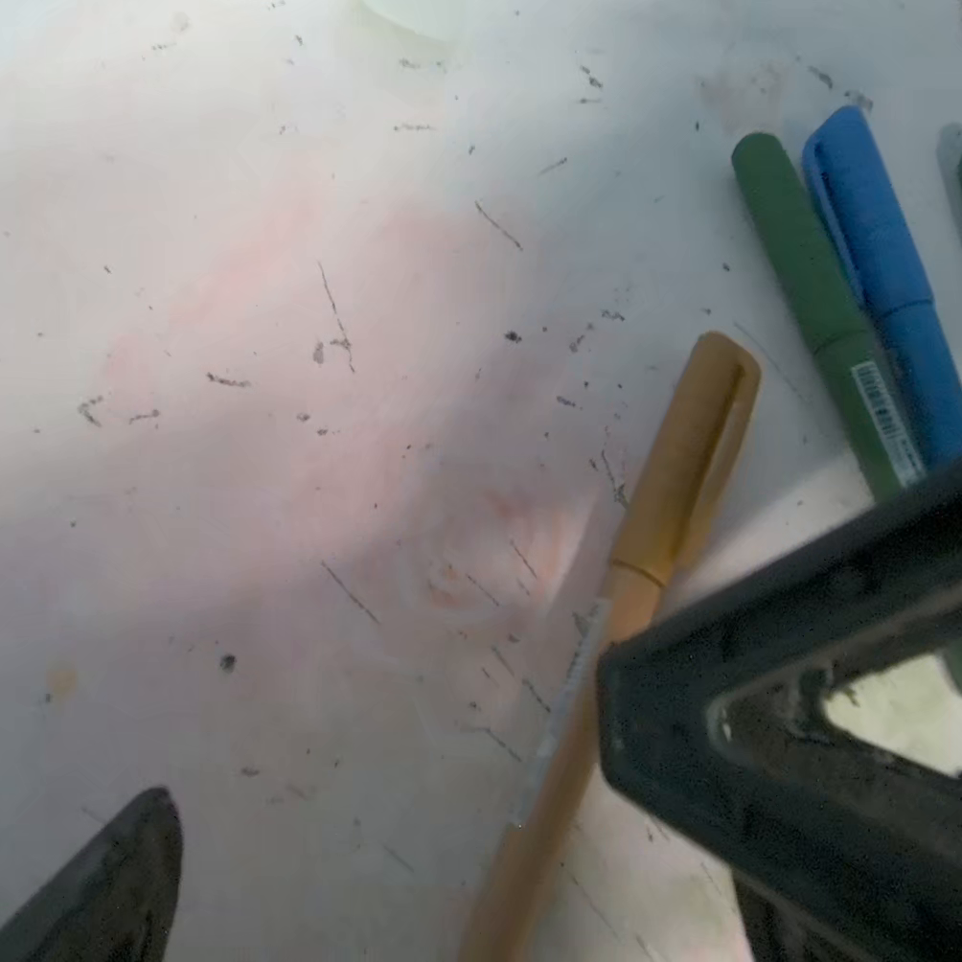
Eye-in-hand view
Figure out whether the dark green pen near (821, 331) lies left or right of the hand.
Right!
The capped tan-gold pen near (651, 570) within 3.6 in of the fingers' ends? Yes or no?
Yes.
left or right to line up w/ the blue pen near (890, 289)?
Hmm, right.
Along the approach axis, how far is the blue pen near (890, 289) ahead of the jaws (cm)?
9.5 cm along the approach axis.
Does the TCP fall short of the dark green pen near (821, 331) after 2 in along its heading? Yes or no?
Yes.
